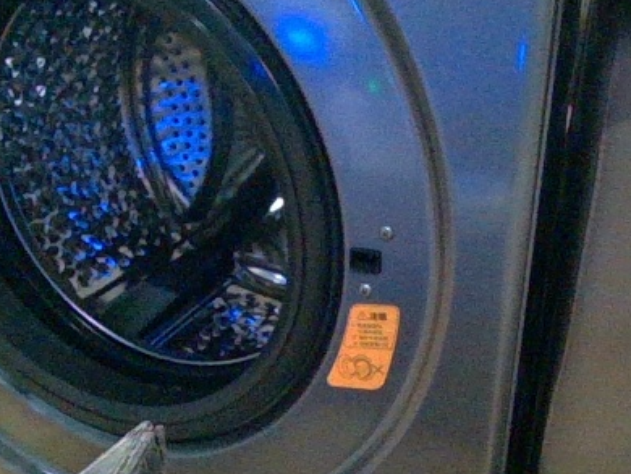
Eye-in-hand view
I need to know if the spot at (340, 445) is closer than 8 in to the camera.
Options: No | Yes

No

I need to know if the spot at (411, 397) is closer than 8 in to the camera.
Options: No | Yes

No

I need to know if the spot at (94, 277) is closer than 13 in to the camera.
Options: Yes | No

No

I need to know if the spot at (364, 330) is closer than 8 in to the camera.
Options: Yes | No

No

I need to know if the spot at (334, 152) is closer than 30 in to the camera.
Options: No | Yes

Yes

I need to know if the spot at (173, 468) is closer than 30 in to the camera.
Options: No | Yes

Yes

